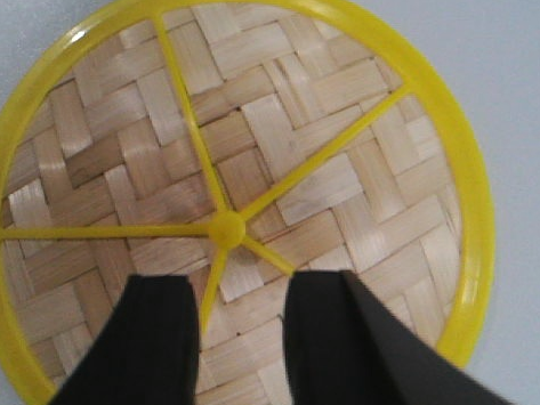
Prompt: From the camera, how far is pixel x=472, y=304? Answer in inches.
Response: 9.4 in

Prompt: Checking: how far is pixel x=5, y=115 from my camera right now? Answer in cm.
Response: 23.1 cm

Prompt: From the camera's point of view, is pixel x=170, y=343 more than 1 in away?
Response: yes

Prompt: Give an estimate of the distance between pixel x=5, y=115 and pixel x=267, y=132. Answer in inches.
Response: 4.4 in

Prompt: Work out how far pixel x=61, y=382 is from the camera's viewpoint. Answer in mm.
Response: 228 mm

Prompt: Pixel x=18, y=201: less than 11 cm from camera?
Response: no

